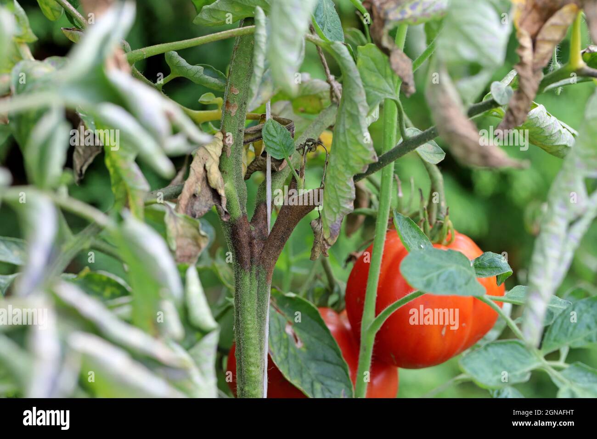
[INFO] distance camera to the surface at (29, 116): 30.2 centimetres.
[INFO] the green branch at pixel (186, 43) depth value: 37.1 centimetres.
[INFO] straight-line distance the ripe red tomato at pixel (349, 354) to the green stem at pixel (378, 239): 9.4 centimetres.
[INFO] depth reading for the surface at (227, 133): 39.6 centimetres.
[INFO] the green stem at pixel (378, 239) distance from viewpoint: 42.7 centimetres.
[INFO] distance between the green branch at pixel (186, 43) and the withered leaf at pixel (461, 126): 13.6 centimetres.
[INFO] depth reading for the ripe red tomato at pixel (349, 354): 49.3 centimetres.
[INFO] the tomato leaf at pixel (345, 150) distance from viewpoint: 35.4 centimetres.
